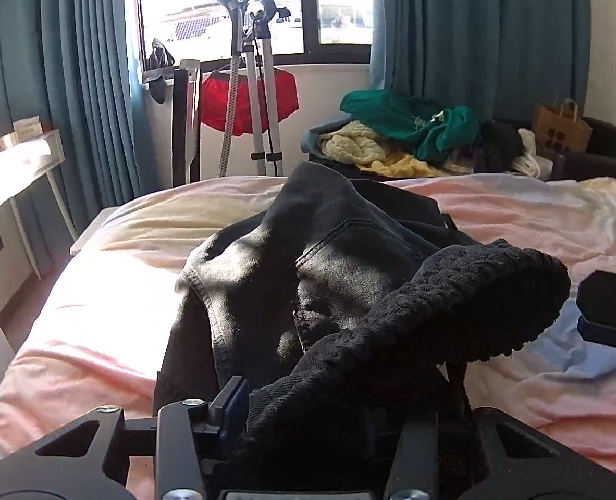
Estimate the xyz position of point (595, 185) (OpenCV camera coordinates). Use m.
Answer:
(0.774, -0.197, 0.835)

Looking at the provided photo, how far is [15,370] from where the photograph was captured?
328 mm

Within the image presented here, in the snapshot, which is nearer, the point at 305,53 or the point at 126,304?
the point at 126,304

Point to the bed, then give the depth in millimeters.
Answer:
[96, 326], 389 millimeters

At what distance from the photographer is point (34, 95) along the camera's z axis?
1421mm

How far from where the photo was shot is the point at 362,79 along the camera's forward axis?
175.3 cm

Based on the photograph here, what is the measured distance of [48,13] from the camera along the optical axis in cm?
127.2

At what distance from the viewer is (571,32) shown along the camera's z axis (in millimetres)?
1539

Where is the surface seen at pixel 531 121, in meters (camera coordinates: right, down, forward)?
(1.188, -0.716, 1.763)

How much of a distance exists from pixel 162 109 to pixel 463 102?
1.433 m

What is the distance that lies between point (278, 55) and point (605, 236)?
1624mm

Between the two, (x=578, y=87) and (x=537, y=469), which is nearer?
(x=537, y=469)

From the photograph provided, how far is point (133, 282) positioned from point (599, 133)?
84.06 inches

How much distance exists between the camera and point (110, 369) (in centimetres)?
32.0

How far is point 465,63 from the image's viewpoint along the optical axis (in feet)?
5.324

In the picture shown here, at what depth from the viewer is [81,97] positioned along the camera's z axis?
151.0cm

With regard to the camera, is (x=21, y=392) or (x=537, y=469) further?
(x=21, y=392)

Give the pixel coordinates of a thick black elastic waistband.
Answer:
[461, 316]

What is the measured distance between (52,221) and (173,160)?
1.099m
